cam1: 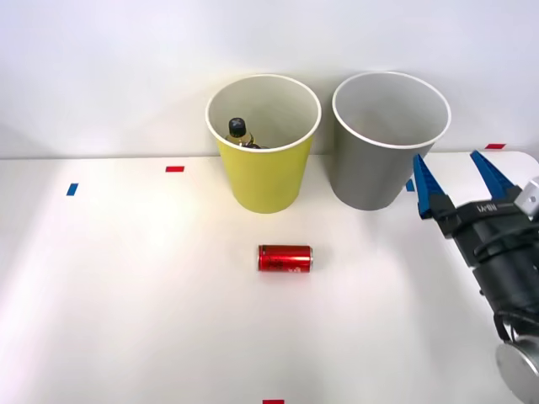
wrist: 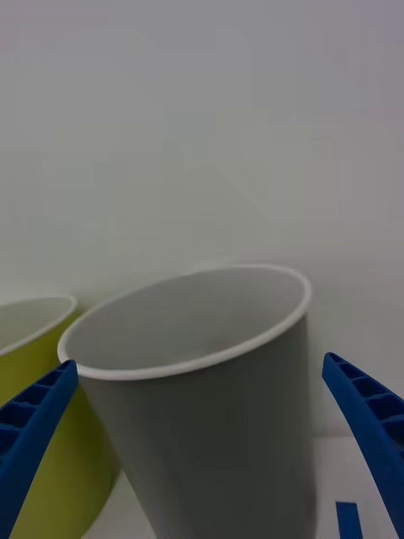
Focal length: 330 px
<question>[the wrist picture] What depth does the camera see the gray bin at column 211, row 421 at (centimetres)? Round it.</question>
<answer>20 cm</answer>
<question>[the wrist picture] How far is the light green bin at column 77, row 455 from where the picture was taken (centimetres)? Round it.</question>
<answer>34 cm</answer>
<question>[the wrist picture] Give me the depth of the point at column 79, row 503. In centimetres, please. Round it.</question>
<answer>34 cm</answer>
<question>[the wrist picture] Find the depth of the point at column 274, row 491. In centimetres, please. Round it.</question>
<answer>24 cm</answer>
